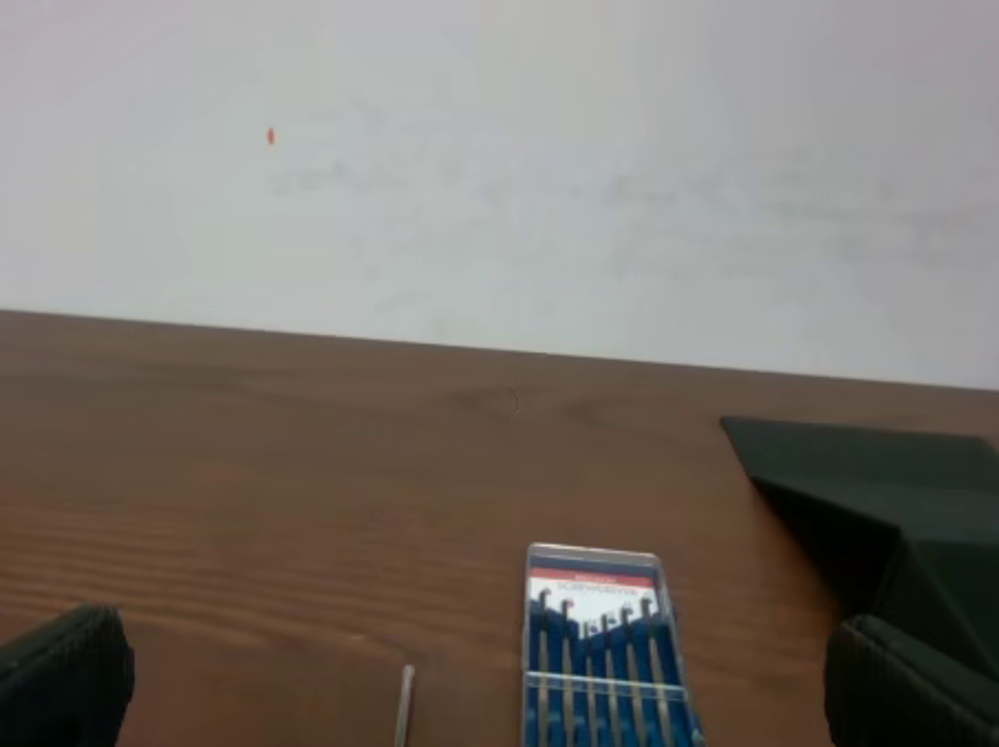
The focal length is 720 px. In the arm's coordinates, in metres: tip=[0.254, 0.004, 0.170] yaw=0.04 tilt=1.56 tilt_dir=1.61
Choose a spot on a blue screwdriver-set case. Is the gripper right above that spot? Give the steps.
Blue screwdriver-set case: pixel (611, 728)
Going straight down, the gripper lands: below the image
Error right in the image ≈ 0.063 m
Error up in the image ≈ 0.123 m
Image right, in the arm's axes = (cos(yaw), sin(yaw)) = (cos(0.04), sin(0.04)) = (0.999, 0.040)
Image up, in the arm's axes = (-sin(yaw), cos(yaw)) = (-0.040, 0.999)
Move = error right * image right + error up * image up = 0.063 * (0.999, 0.040) + 0.123 * (-0.040, 0.999) = (0.058, 0.125) m
New position = tip + move = (0.254, 0.004) + (0.058, 0.125) = (0.312, 0.129) m
Length of the move = sqrt(0.058^2 + 0.125^2) = 0.138 m
Lined up (within 0.02 m)? 0.138 >= 0.02, so no
